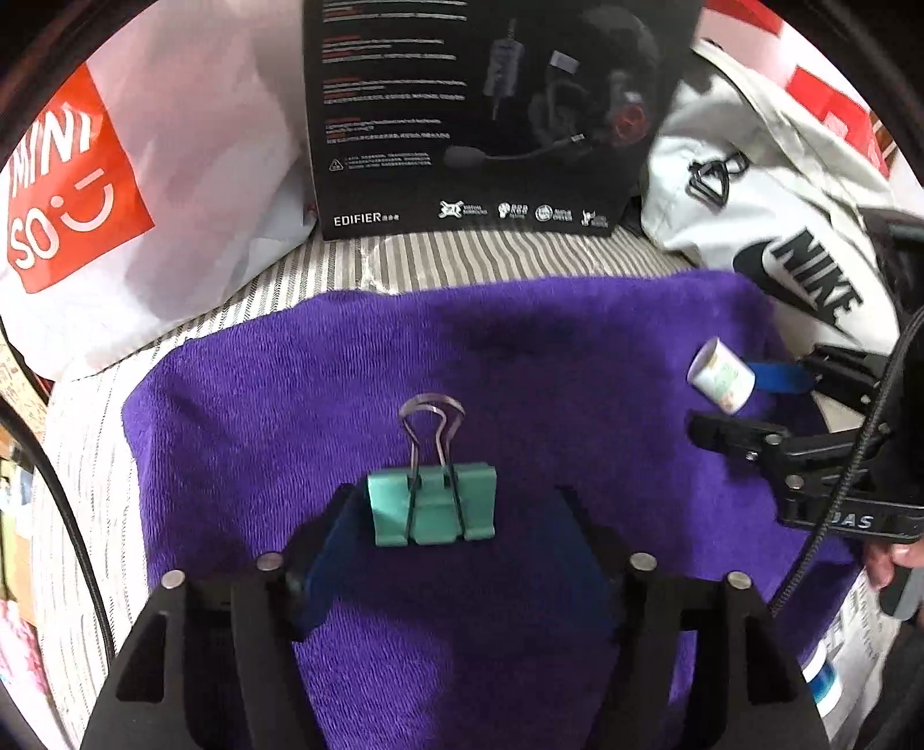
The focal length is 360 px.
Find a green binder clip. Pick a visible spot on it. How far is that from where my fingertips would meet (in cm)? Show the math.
Where the fingertips would meet: at (456, 492), depth ~ 13.1 cm
Green binder clip: at (440, 503), depth ~ 11.0 cm
Forward = object depth - fingertip depth = 11.0 - 13.1 = -2.1 cm
Right of the fingertips ~ -0.5 cm
Down from the fingertips ~ -0.2 cm
Total distance = sqrt(forward**2 + right**2 + down**2) = sqrt((-2.1)**2 + (-0.5)**2 + (-0.2)**2) = 2.2 cm
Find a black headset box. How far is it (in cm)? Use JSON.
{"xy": [521, 115], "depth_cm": 14.3}
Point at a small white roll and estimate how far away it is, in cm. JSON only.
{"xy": [720, 376], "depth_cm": 14.4}
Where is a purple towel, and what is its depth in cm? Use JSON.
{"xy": [483, 644], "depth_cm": 10.1}
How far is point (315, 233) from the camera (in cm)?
20.1
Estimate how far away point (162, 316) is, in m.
0.129
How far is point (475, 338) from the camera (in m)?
0.142
